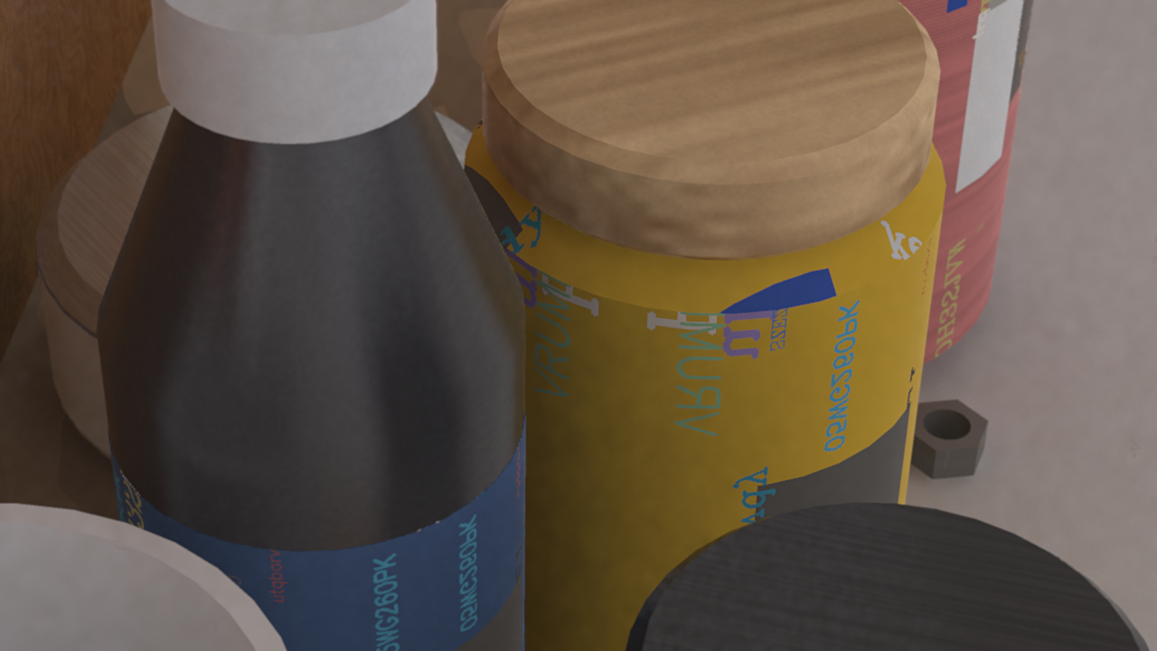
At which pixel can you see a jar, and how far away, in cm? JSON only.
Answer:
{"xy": [705, 274], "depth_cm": 32.3}

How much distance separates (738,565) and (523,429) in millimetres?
41

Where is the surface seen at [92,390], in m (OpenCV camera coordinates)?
(-0.081, 0.011, 0.421)

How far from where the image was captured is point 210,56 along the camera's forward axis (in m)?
0.259

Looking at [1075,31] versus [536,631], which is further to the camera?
[1075,31]

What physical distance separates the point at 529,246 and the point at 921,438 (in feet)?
0.413

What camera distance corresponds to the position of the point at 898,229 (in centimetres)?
33.3

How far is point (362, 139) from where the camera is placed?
0.268 meters

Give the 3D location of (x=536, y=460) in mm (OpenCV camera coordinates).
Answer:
(-6, 19, 349)

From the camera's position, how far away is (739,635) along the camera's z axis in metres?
0.264

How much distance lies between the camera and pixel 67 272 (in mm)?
420

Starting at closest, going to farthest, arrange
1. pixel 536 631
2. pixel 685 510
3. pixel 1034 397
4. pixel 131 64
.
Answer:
pixel 685 510
pixel 536 631
pixel 1034 397
pixel 131 64

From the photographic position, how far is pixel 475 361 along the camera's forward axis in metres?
0.283

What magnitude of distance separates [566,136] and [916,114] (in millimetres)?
45

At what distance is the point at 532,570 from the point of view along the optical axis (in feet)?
1.187

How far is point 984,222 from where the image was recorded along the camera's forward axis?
1.456ft

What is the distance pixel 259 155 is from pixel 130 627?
0.186 ft
